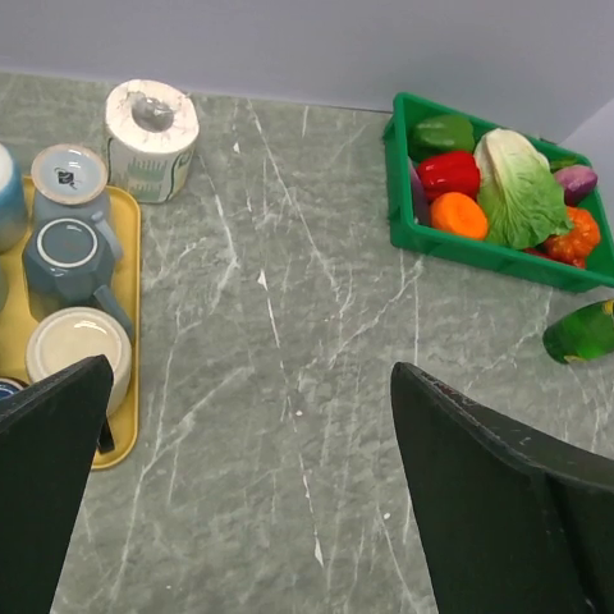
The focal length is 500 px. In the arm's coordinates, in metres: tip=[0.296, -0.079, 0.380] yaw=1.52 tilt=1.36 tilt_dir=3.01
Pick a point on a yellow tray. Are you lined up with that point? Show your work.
Yellow tray: pixel (9, 329)
Spot straight below the gripper: (131, 498)
Error right in the image ≈ -0.134 m
Error up in the image ≈ 0.146 m
Image right, in the arm's axes = (cos(yaw), sin(yaw)) = (cos(1.52), sin(1.52)) = (0.051, 0.999)
Image up, in the arm's axes = (-sin(yaw), cos(yaw)) = (-0.999, 0.051)
Move = error right × image right + error up × image up = -0.134 × (0.051, 0.999) + 0.146 × (-0.999, 0.051) = (-0.153, -0.126) m
Target = tip + move = (0.296, -0.079) + (-0.153, -0.126) = (0.143, -0.205) m
Distance to move = √((-0.153)² + (-0.126)²) = 0.198 m
Lined up (within 0.02 m)? 0.198 ≥ 0.02, so no
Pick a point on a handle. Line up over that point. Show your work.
Handle: pixel (106, 301)
Spot straight below the gripper: (131, 498)
Error right in the image ≈ -0.048 m
Error up in the image ≈ 0.155 m
Image right, in the arm's axes = (cos(yaw), sin(yaw)) = (cos(1.52), sin(1.52)) = (0.051, 0.999)
Image up, in the arm's axes = (-sin(yaw), cos(yaw)) = (-0.999, 0.051)
Move = error right × image right + error up × image up = -0.048 × (0.051, 0.999) + 0.155 × (-0.999, 0.051) = (-0.157, -0.040) m
Target = tip + move = (0.296, -0.079) + (-0.157, -0.040) = (0.139, -0.119) m
Distance to move = √((-0.157)² + (-0.040)²) = 0.162 m
Lined up before the move (within 0.02 m)? 0.162 ≥ 0.02, so no
